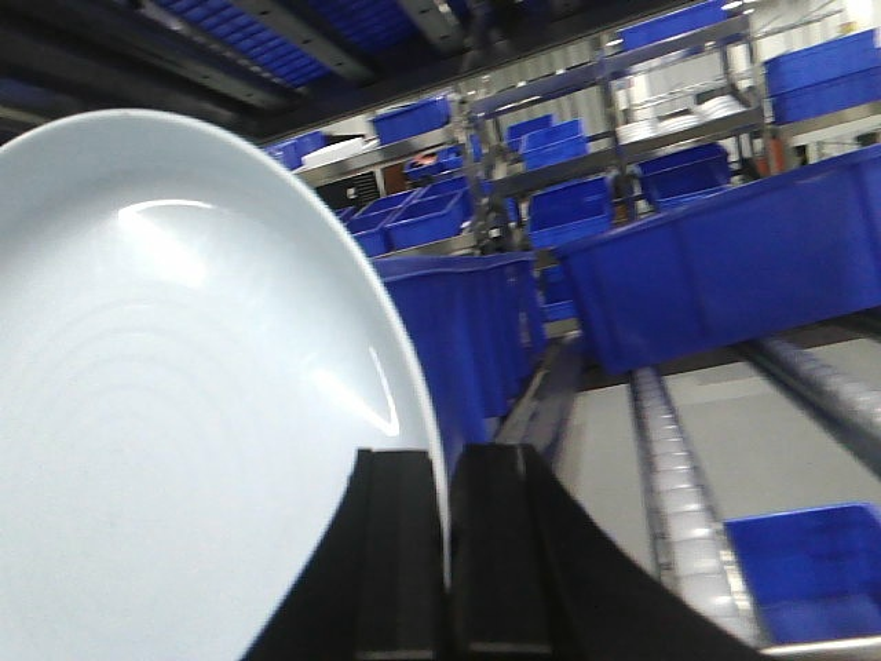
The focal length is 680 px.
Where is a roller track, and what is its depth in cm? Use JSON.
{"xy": [675, 468], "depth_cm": 48.1}
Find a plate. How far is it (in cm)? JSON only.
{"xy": [179, 413], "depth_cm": 16.5}
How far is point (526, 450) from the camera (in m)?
0.11
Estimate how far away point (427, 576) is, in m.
0.08
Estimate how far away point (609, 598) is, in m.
0.07
